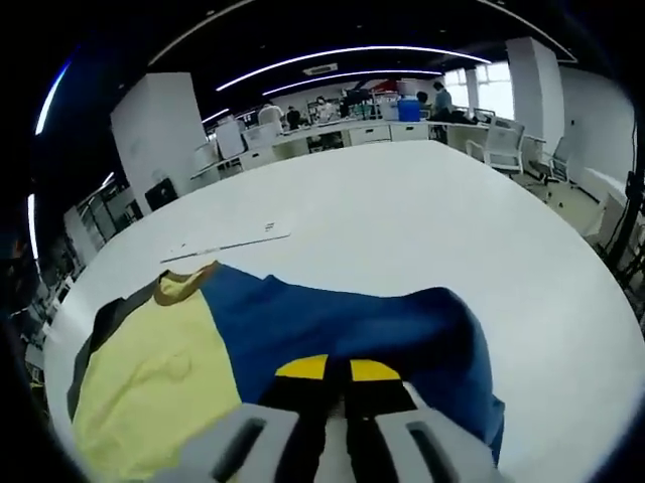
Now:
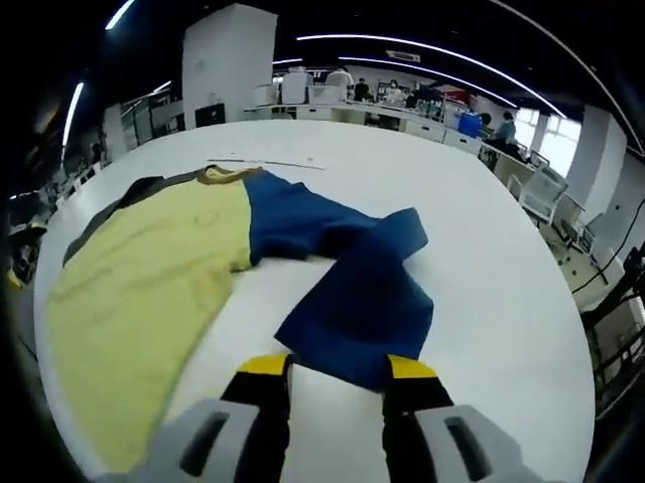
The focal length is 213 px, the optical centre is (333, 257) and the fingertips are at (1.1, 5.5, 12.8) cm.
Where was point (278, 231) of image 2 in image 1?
[272, 367]
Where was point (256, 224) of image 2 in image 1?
[238, 364]
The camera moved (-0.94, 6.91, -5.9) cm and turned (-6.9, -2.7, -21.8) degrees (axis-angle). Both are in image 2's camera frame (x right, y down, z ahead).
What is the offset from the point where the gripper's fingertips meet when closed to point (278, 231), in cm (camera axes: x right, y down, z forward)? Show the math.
In image 1: (272, 367)
Lens distortion: too large to triangulate
Depth ≈ 19.8 cm
Right of the camera ≈ -5.3 cm
Down from the camera ≈ -2.5 cm
Offset = (right, down, depth) - fingertips = (-5.3, -2.5, 19.8) - (1.1, 5.5, 12.8) = (-6.4, -8.0, 7.0) cm
Between the fingers? no
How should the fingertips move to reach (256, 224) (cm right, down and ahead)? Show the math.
In image 1: (238, 364)
Lens distortion: too large to triangulate
Depth ≈ 20.7 cm
Right of the camera ≈ -8.0 cm
Down from the camera ≈ -3.4 cm
Offset = (right, down, depth) - fingertips = (-8.0, -3.4, 20.7) - (1.1, 5.5, 12.8) = (-9.1, -8.9, 7.9) cm
Between the fingers? no
